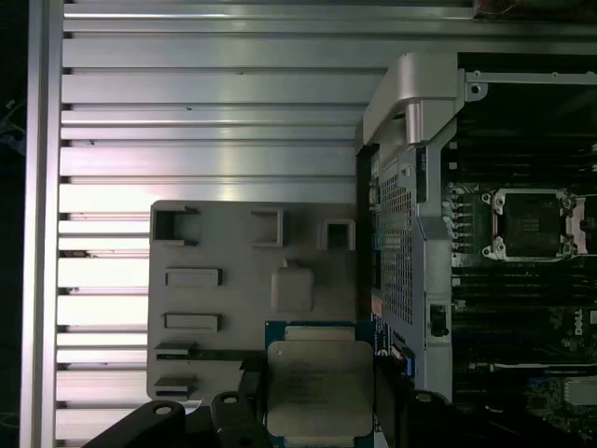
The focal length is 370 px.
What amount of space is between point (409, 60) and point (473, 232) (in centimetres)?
21.3

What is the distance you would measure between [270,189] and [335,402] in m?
0.279

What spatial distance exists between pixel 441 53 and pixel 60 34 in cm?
40.1

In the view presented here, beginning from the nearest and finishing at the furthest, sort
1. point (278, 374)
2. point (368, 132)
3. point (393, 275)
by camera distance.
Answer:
point (278, 374)
point (393, 275)
point (368, 132)

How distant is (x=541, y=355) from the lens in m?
0.320

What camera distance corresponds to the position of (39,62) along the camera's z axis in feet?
1.298

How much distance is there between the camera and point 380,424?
131mm

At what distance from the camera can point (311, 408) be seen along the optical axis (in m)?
0.142

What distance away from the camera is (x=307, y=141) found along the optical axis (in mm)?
398

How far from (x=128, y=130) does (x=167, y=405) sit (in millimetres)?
363

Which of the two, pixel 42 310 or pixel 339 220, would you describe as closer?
pixel 339 220

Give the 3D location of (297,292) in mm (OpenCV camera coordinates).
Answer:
(-1, 43, 248)

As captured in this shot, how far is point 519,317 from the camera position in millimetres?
376

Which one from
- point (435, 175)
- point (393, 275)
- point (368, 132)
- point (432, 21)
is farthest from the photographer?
point (432, 21)

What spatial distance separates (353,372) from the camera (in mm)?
143

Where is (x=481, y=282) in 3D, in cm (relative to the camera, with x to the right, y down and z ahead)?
(18.8, 5.5, 37.5)

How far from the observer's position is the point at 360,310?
1.248 ft

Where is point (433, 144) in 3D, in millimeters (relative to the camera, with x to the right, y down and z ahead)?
(90, -56, 244)

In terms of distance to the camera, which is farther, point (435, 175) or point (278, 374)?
point (435, 175)

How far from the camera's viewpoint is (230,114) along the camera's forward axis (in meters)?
0.398

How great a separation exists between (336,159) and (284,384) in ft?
0.957

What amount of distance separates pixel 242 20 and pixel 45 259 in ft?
1.100
